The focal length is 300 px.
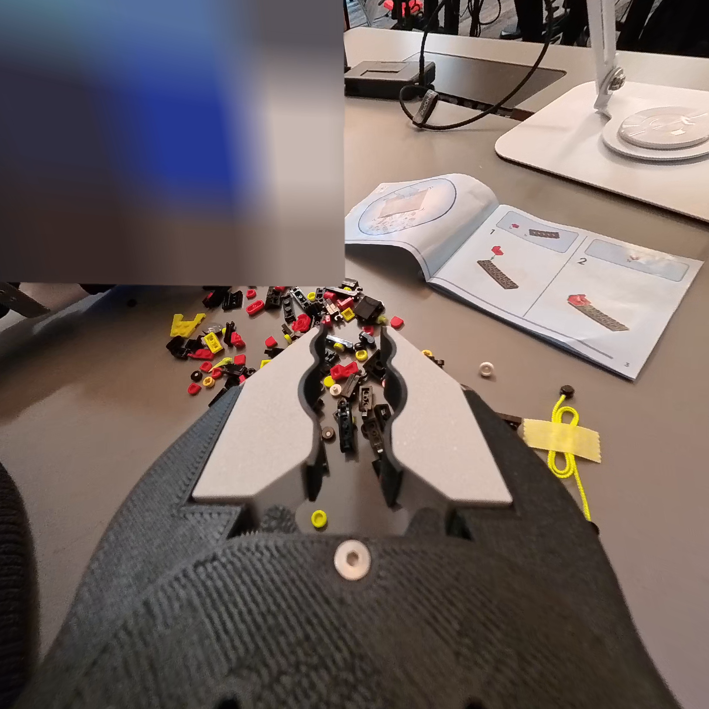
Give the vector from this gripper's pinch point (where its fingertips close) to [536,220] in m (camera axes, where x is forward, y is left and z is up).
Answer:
(0.082, -0.144, 0.091)

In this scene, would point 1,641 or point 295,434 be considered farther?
point 1,641

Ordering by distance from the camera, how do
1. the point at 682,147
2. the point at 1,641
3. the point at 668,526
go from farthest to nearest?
the point at 682,147 → the point at 1,641 → the point at 668,526

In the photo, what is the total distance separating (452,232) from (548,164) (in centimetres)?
13.0

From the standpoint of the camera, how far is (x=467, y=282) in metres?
0.21

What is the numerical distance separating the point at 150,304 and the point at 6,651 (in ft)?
0.79

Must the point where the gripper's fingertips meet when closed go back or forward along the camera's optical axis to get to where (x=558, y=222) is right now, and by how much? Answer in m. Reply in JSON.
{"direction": "forward", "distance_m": 0.081}

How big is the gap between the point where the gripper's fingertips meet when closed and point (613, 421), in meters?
0.14

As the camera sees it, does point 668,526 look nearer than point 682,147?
Yes

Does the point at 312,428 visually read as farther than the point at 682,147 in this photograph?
No

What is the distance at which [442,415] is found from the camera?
0.275ft

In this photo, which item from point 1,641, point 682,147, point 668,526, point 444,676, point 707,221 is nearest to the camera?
point 444,676

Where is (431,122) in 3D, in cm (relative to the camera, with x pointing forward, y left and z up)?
(35.6, -9.2, 27.8)

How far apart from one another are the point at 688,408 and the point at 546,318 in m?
0.08

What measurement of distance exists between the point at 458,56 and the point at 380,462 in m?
0.59

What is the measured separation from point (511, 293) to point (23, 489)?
0.36m

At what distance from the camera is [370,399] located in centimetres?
18.2

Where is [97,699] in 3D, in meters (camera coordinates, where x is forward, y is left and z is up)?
(0.037, 0.032, -0.043)

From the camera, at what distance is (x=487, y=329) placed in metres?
0.20

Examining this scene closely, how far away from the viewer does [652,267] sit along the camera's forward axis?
0.635 ft

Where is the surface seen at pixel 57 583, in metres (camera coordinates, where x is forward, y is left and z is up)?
(0.169, 0.168, -0.130)

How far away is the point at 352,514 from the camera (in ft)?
0.51

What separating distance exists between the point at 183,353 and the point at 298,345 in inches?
6.62

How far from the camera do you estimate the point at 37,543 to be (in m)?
0.18

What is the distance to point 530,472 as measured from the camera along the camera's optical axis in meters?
0.07

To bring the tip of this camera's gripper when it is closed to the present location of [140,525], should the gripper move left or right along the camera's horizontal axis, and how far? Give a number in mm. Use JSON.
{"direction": "left", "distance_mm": 42}

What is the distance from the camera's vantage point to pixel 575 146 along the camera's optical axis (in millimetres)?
272
